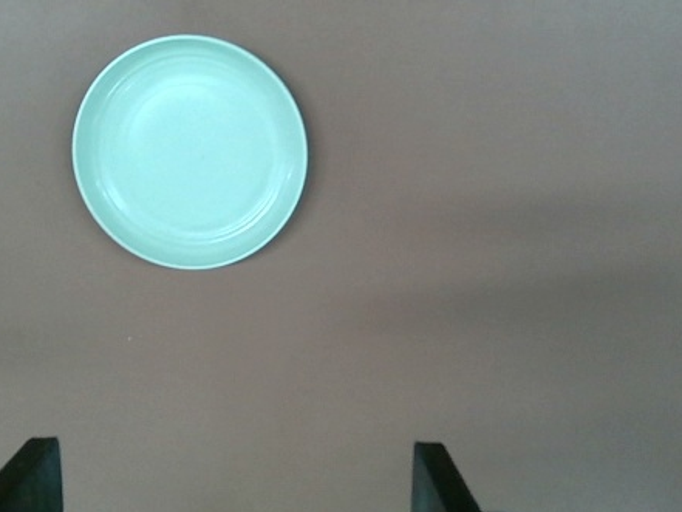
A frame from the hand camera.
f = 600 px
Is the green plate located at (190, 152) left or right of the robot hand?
Going by the photo, left.
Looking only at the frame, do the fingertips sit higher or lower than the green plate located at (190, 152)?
In the frame, the fingertips appear lower than the green plate located at (190, 152).
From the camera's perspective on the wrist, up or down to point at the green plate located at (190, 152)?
Looks like up.
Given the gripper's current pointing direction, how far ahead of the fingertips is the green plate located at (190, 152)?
Roughly 37.5 centimetres ahead of the tips.
